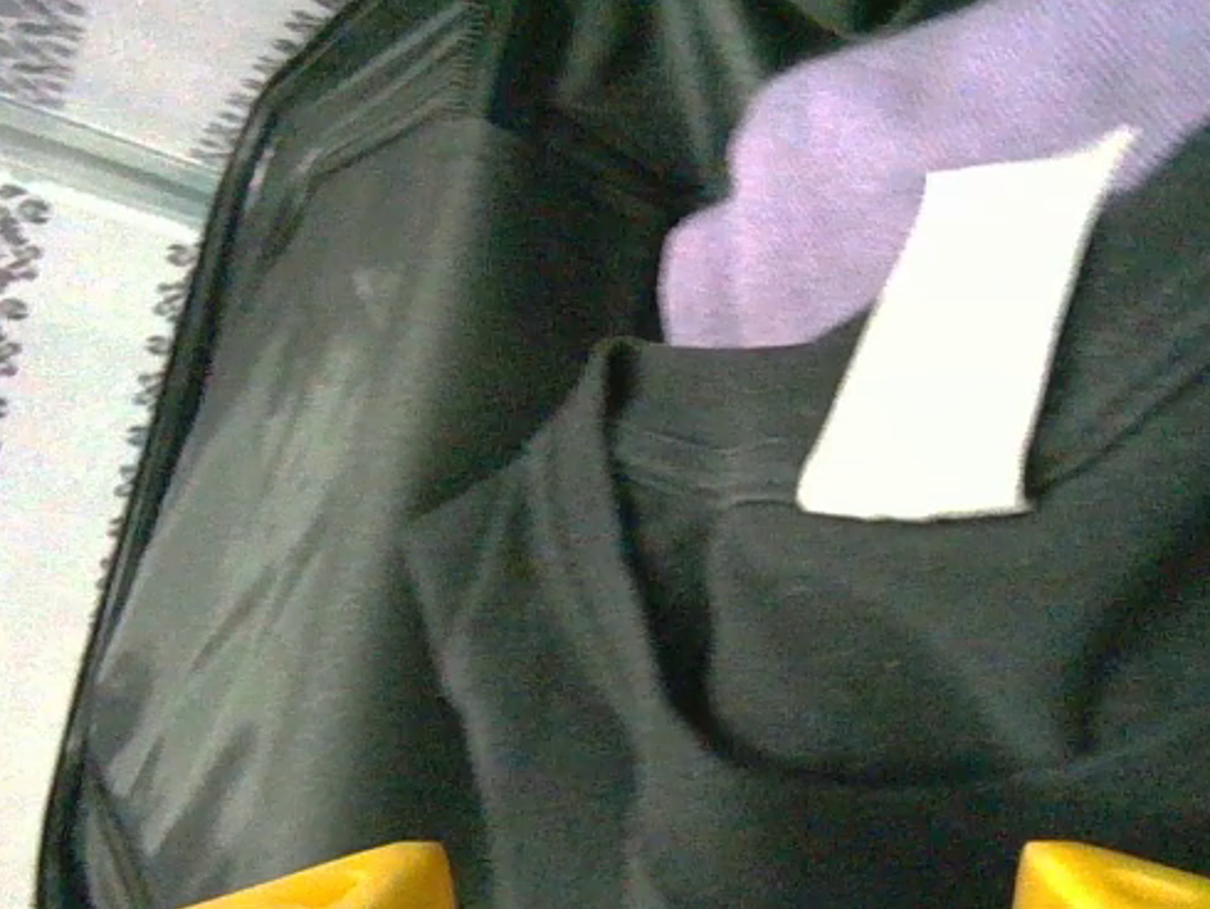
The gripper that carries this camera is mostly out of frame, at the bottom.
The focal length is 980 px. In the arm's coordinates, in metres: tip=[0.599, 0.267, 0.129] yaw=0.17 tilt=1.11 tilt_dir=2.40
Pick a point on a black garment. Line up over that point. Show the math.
Black garment: at (774, 734)
Spot straight below the gripper: (905, 886)
Gap right in the image ≈ -0.014 m
Gap up in the image ≈ 0.018 m
Image right, in the arm's axes = (cos(yaw), sin(yaw)) = (cos(0.17), sin(0.17)) = (0.986, 0.169)
Image up, in the arm's axes = (-sin(yaw), cos(yaw)) = (-0.169, 0.986)
Move = gap right × image right + gap up × image up = -0.014 × (0.986, 0.169) + 0.018 × (-0.169, 0.986) = (-0.017, 0.015) m
Goal = tip + move = (0.599, 0.267) + (-0.017, 0.015) = (0.582, 0.282) m
Distance to move = √((-0.017)² + 0.015²) = 0.023 m
Lined up before the move (within 0.02 m)? 0.023 ≥ 0.02, so no
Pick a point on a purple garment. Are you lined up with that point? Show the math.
Purple garment: at (1149, 38)
Spot straight below the gripper: (905, 886)
Gap right in the image ≈ 0.037 m
Gap up in the image ≈ 0.102 m
Image right, in the arm's axes = (cos(yaw), sin(yaw)) = (cos(0.17), sin(0.17)) = (0.986, 0.169)
Image up, in the arm's axes = (-sin(yaw), cos(yaw)) = (-0.169, 0.986)
Move = gap right × image right + gap up × image up = 0.037 × (0.986, 0.169) + 0.102 × (-0.169, 0.986) = (0.019, 0.107) m
Goal = tip + move = (0.599, 0.267) + (0.019, 0.107) = (0.618, 0.374) m
Distance to move = √(0.019² + 0.107²) = 0.109 m
Lined up (within 0.02 m)? 0.109 ≥ 0.02, so no
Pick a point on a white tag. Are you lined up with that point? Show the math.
White tag: at (922, 440)
Spot straight below the gripper: (905, 886)
Gap right in the image ≈ 0.010 m
Gap up in the image ≈ 0.049 m
Image right, in the arm's axes = (cos(yaw), sin(yaw)) = (cos(0.17), sin(0.17)) = (0.986, 0.169)
Image up, in the arm's axes = (-sin(yaw), cos(yaw)) = (-0.169, 0.986)
Move = gap right × image right + gap up × image up = 0.010 × (0.986, 0.169) + 0.049 × (-0.169, 0.986) = (0.002, 0.050) m
Goal = tip + move = (0.599, 0.267) + (0.002, 0.050) = (0.601, 0.317) m
Distance to move = √(0.002² + 0.050²) = 0.050 m
Lined up (within 0.02 m)? 0.050 ≥ 0.02, so no
